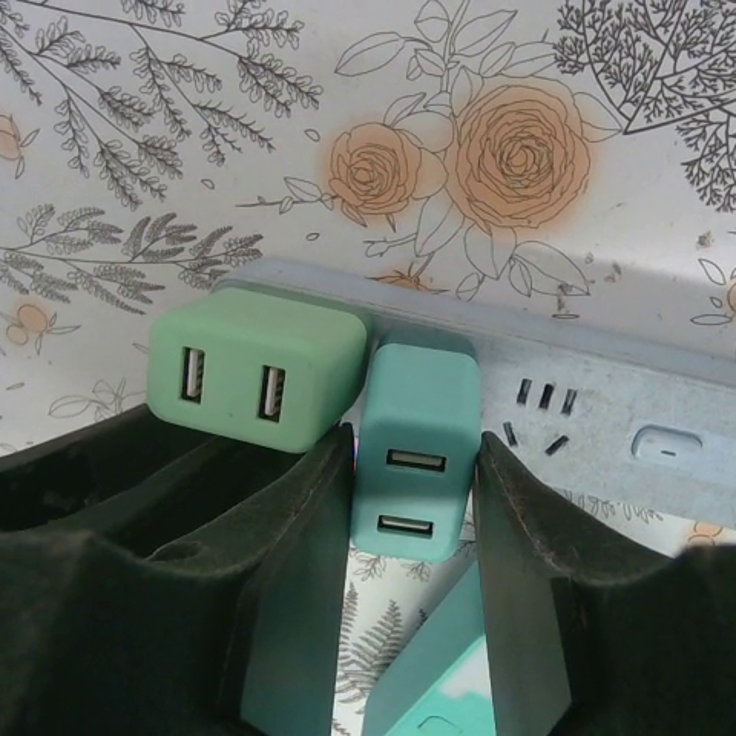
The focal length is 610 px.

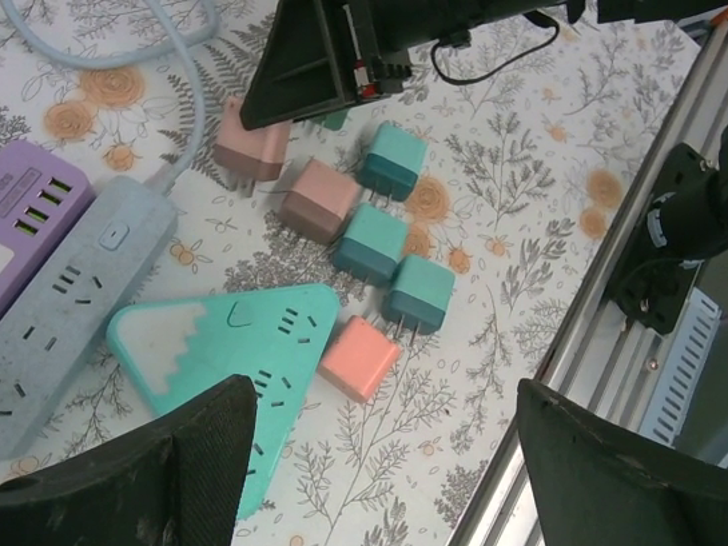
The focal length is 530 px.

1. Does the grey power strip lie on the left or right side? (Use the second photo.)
Left.
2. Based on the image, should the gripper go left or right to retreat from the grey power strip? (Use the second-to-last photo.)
Left.
